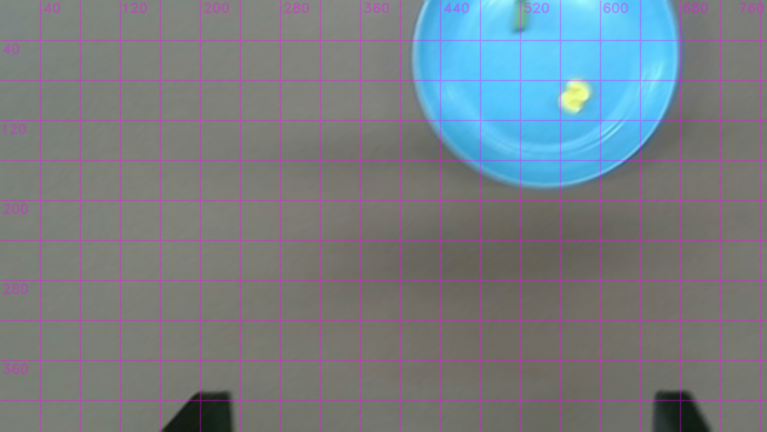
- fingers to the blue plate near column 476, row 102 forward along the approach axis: 40.5 cm.
